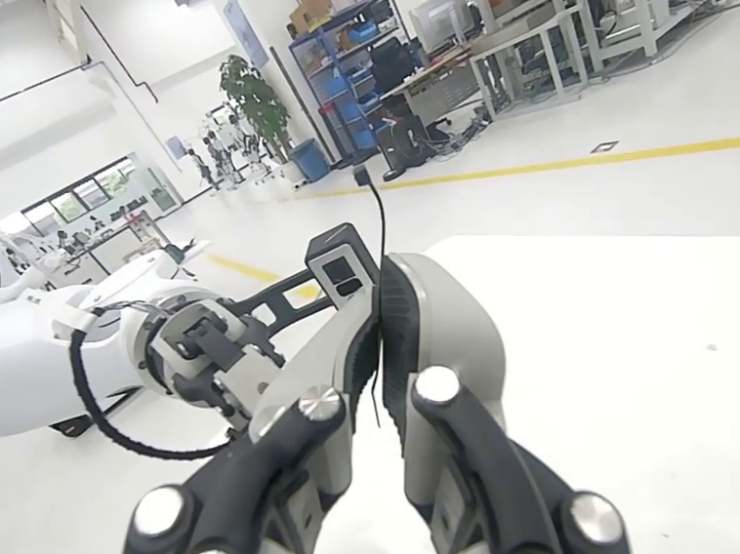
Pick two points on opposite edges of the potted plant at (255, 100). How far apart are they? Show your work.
Real size ≈ 120.4 cm
Endpoints: (225, 60), (288, 144)
Size in pixels = √((288 - 225)² + (144 - 60)²) = 105 px
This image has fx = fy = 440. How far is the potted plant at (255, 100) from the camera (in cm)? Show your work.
Distance = focal length × real size / size in pixels = 440 × 120.4 / 105 = 504.5 cm
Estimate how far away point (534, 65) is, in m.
4.007
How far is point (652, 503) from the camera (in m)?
0.314
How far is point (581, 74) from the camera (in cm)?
356.4
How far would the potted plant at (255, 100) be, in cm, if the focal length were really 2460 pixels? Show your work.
Distance = focal length × real size / size in pixels = 2460 × 120.4 / 105 = 2820.8 cm
